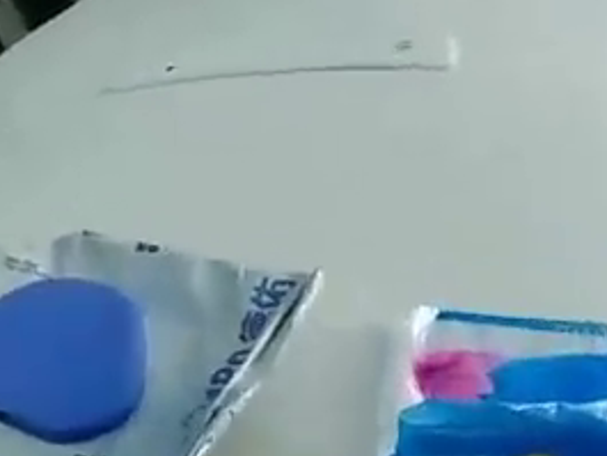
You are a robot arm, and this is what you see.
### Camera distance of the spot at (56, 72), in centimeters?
50cm

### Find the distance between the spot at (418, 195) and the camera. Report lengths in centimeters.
22cm

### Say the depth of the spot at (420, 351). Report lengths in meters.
0.16m

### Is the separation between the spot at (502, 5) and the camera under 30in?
yes

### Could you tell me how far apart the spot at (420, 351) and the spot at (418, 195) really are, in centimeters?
8cm

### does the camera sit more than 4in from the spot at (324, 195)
yes

